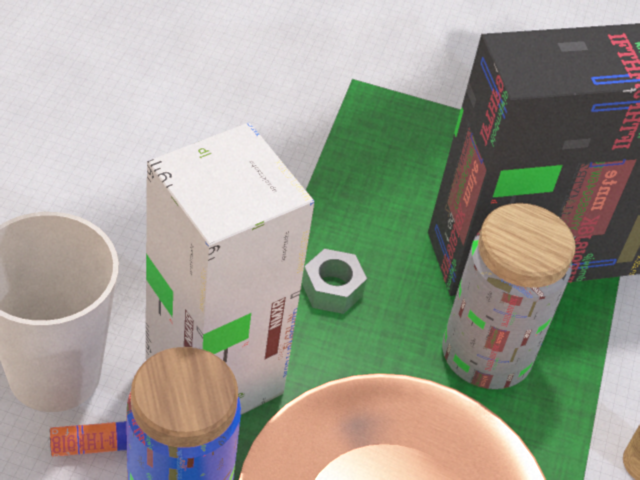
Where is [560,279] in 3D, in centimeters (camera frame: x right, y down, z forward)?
(15.0, 2.5, 79.8)

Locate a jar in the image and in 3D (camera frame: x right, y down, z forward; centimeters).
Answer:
(182,417), at (-7.3, 9.5, 68.2)

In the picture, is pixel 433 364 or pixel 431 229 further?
pixel 431 229

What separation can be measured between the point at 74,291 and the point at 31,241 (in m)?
0.05

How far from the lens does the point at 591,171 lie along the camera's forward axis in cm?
84.5

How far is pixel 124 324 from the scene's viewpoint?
87.9 centimetres

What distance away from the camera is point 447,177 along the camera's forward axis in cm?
90.1

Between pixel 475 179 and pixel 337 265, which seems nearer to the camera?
pixel 475 179

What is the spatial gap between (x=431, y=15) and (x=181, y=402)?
55.0 centimetres

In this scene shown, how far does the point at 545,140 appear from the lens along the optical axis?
2.655 feet

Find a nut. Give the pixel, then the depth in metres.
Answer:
[338, 269], 0.916 metres

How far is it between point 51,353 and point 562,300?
37.8cm

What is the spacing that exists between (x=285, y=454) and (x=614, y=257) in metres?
0.29

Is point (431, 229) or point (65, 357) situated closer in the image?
point (65, 357)

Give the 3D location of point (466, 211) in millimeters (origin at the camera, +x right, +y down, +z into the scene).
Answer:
(100, -19, 869)

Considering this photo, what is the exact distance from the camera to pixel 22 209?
0.93 metres

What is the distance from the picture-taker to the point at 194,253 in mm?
701

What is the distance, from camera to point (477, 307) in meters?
0.82

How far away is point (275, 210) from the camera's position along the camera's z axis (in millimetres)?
697
